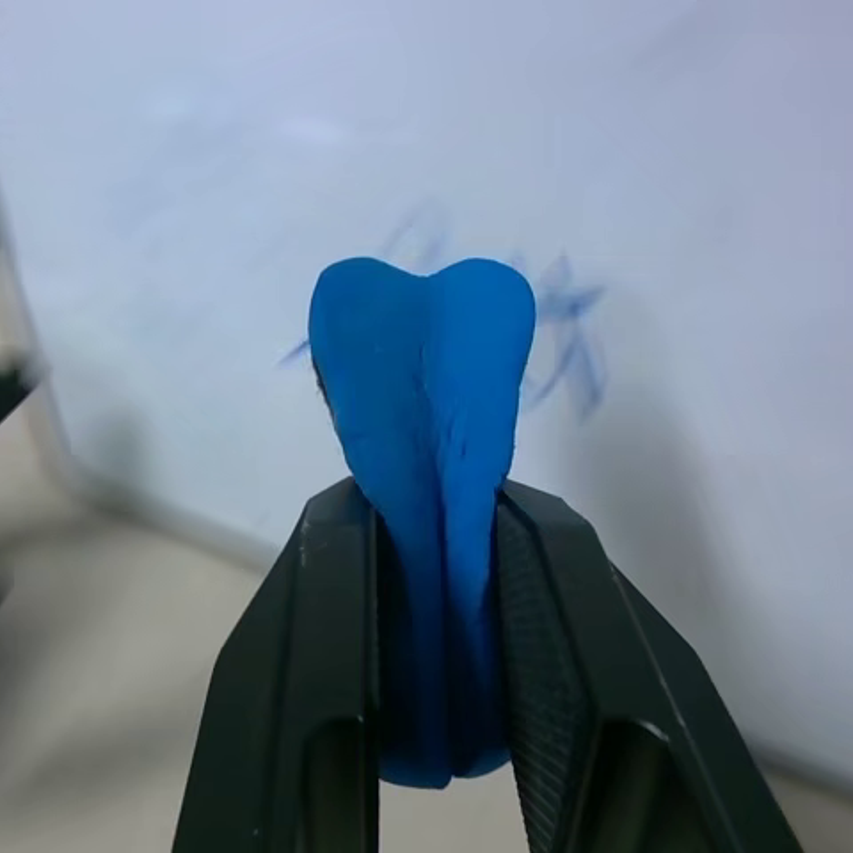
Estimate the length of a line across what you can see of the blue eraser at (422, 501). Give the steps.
Real size ≈ 6.4 cm
Endpoints: (422, 276), (422, 786)
Size in pixels = 786 − 276 = 510 px
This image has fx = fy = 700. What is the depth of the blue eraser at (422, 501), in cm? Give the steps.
Distance from the camera = focal length × real size / size in pixels = 700 × 6.4 / 510 = 8.8 cm
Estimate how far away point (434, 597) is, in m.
0.079
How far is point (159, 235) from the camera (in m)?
0.183
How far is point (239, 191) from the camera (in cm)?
16.4
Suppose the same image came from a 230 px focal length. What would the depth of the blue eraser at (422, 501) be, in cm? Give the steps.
Distance from the camera = focal length × real size / size in pixels = 230 × 6.4 / 510 = 2.9 cm
